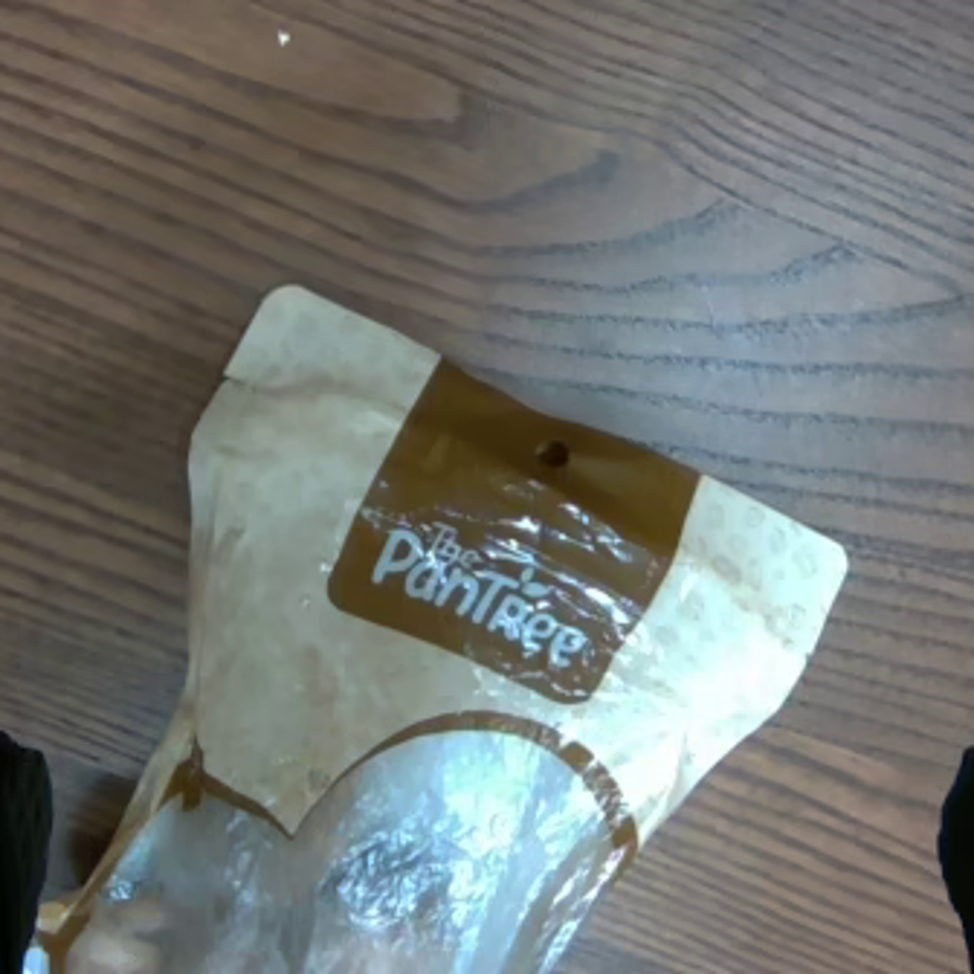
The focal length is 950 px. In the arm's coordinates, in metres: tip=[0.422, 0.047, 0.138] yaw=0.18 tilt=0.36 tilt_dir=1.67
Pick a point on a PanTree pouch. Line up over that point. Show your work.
PanTree pouch: at (505, 613)
Spot straight below the gripper: (469, 551)
Error right in the image ≈ 0.008 m
Error up in the image ≈ -0.015 m
Image right, in the arm's axes = (cos(yaw), sin(yaw)) = (cos(0.18), sin(0.18)) = (0.984, 0.179)
Image up, in the arm's axes = (-sin(yaw), cos(yaw)) = (-0.179, 0.984)
Move = error right * image right + error up * image up = 0.008 * (0.984, 0.179) + (-0.015) * (-0.179, 0.984) = (0.011, -0.013) m
New position = tip + move = (0.422, 0.047) + (0.011, -0.013) = (0.433, 0.034) m
Distance to move = sqrt(0.011^2 + (-0.013)^2) = 0.017 m
Lined up before moving (within 0.02 m)? 0.017 < 0.02, so yes
